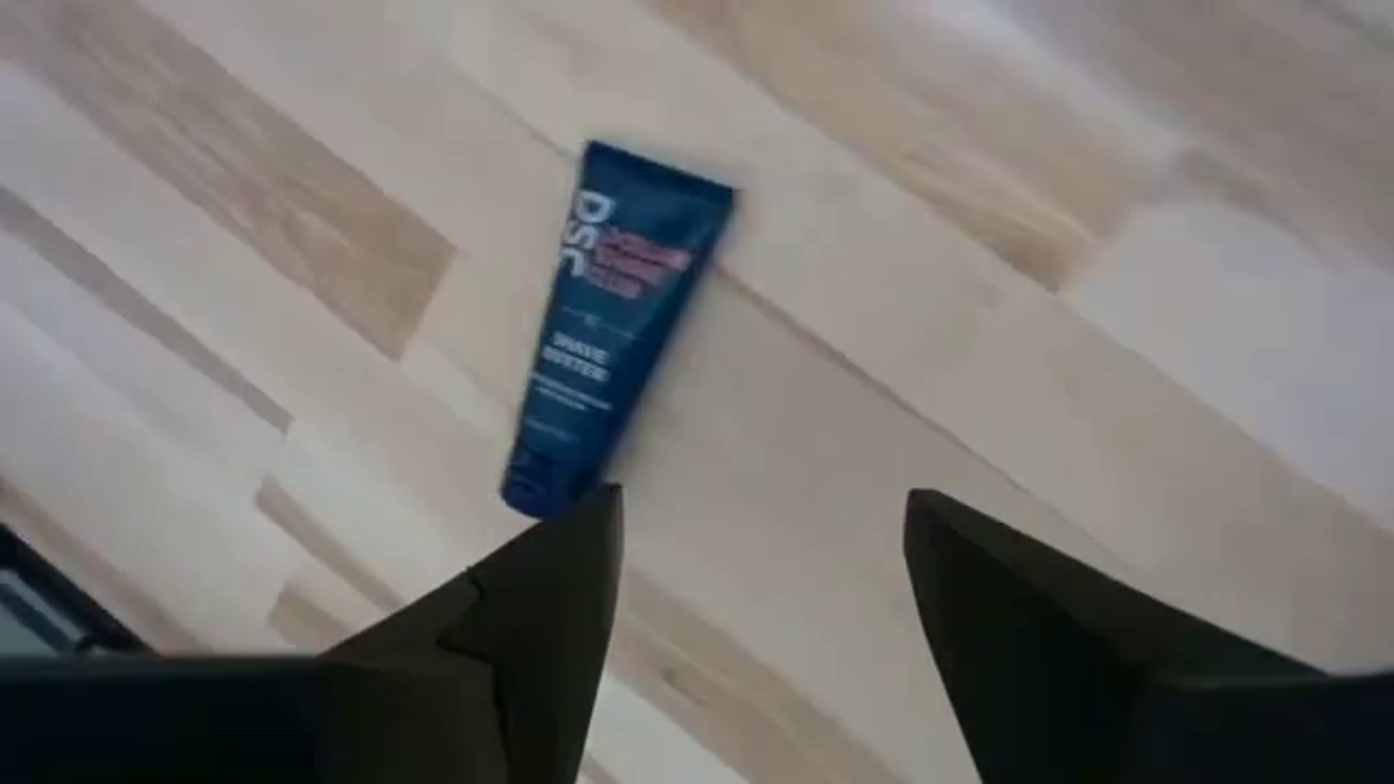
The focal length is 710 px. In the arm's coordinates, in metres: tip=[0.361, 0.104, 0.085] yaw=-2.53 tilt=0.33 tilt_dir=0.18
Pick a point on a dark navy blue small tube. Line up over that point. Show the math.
Dark navy blue small tube: pixel (645, 221)
Going straight down, the gripper lands at: (836, 390)
Gap right in the picture ≈ -0.051 m
Gap up in the picture ≈ 0.046 m
Picture right, in the arm's axes = (cos(yaw), sin(yaw)) = (cos(-2.53), sin(-2.53)) = (-0.819, -0.574)
Picture up, in the arm's axes = (-sin(yaw), cos(yaw)) = (0.574, -0.819)
Move = gap right * picture right + gap up * picture up = -0.051 * (-0.819, -0.574) + 0.046 * (0.574, -0.819) = (0.068, -0.008) m
Target = tip + move = (0.361, 0.104) + (0.068, -0.008) = (0.429, 0.096) m
Length of the move = sqrt(0.068^2 + (-0.008)^2) = 0.068 m
Lined up already (within 0.02 m)? 0.068 >= 0.02, so no
